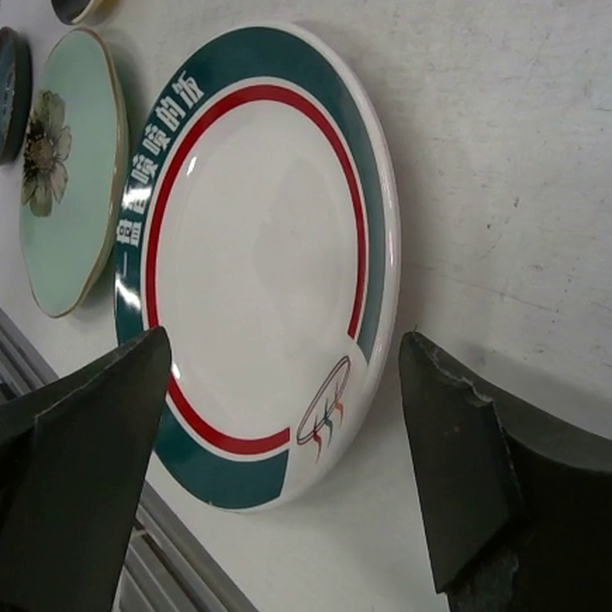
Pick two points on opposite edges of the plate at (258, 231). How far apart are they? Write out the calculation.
Physical span ≈ 18.6 cm
Edges: (256, 26), (256, 508)
Span in the image = 508 − 26 = 482 px
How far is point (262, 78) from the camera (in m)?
0.228
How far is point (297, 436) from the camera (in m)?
0.208
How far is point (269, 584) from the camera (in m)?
0.236
